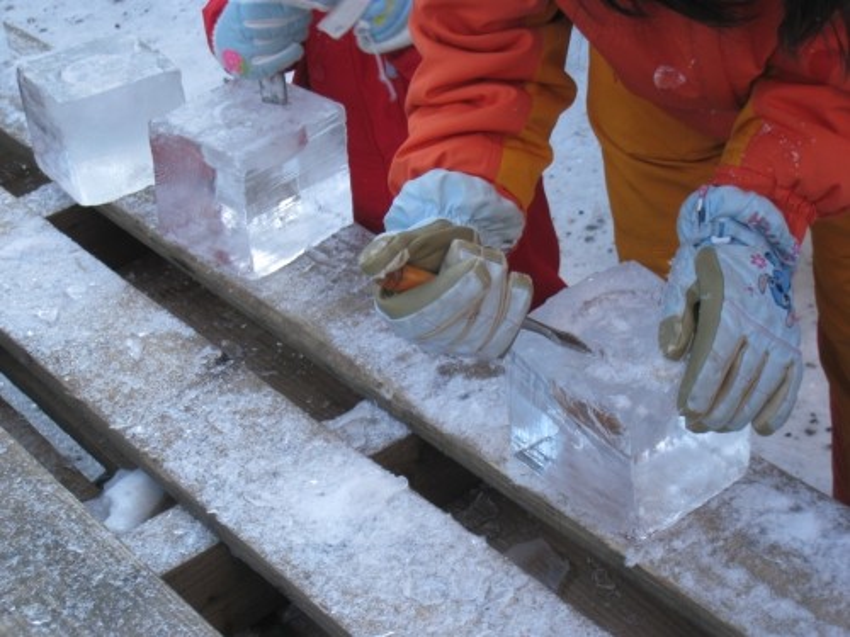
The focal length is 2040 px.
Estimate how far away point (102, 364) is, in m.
1.731
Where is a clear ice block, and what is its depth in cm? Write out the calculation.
Pixel: (616, 410)
Edges: (558, 294), (667, 525)
Size in pixels = sqrt((667 - 558)^2 + (525 - 294)^2) = 255 px
Actual size: about 19.6 cm
Distance = focal length * actual size / size in pixels = 2040 * 19.6 / 255 = 156.8 cm
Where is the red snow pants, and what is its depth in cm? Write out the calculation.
Pixel: (391, 129)
Edges: (306, 51), (558, 289)
Size in pixels = sqrt((558 - 306)^2 + (289 - 51)^2) = 347 px
Actual size: about 35.3 cm
Distance = focal length * actual size / size in pixels = 2040 * 35.3 / 347 = 207.5 cm
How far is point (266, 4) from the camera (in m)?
1.894
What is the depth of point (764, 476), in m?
1.584
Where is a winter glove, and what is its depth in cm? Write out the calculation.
Pixel: (733, 313)
Edges: (726, 187), (738, 428)
Size in pixels = sqrt((738 - 726)^2 + (428 - 187)^2) = 241 px
Actual size: about 17.6 cm
Distance = focal length * actual size / size in pixels = 2040 * 17.6 / 241 = 149.0 cm
